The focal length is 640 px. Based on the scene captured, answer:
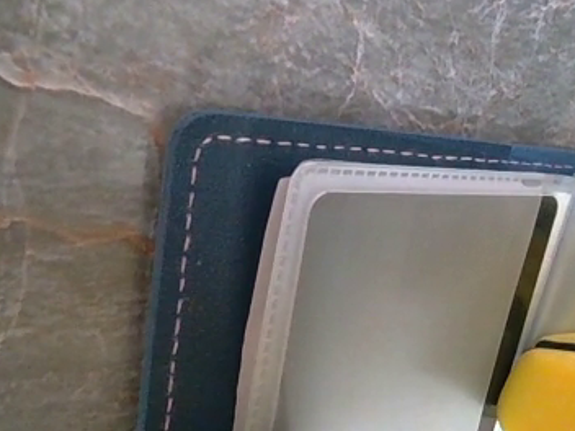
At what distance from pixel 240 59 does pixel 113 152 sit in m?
0.02

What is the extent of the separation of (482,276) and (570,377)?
0.02m

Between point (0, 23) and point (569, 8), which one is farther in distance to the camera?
point (569, 8)

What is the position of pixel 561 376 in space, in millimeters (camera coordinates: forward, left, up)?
(108, -46, -27)

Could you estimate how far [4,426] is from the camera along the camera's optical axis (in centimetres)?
8.3

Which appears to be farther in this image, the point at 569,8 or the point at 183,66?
the point at 569,8

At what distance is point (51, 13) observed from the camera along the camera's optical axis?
7.3cm

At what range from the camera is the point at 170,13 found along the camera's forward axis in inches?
3.14

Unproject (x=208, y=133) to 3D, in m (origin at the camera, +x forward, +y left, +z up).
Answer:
(0.083, 0.010, 0.011)

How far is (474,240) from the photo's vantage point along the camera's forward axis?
0.11m

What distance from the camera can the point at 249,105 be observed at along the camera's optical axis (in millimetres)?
88

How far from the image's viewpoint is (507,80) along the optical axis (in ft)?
0.36

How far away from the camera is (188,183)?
8.4 cm

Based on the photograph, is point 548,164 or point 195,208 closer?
point 195,208

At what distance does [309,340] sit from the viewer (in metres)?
0.10

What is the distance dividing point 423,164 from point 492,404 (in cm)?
5.5

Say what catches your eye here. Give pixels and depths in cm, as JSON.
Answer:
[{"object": "pale leaf", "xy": [397, 320], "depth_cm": 10.6}]

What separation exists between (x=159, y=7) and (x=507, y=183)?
2.54 inches
